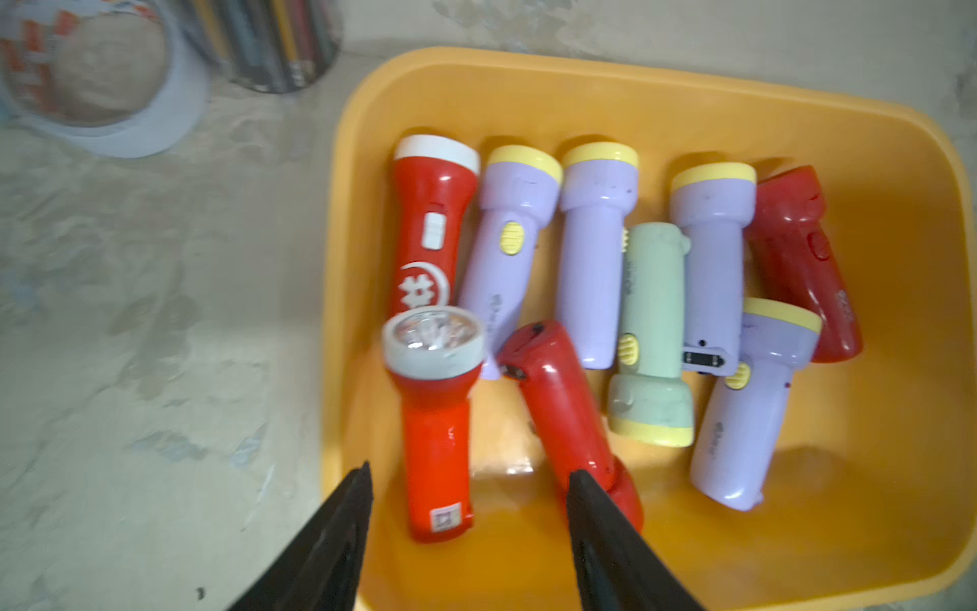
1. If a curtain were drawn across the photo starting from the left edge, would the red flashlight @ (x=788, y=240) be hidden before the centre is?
no
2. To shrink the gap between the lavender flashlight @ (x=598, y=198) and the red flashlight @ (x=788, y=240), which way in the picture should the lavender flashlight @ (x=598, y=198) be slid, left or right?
right
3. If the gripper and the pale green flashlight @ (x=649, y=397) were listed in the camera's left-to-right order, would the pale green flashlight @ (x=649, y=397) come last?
yes
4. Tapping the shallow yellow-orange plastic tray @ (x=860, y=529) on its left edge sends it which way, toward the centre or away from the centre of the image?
away from the centre
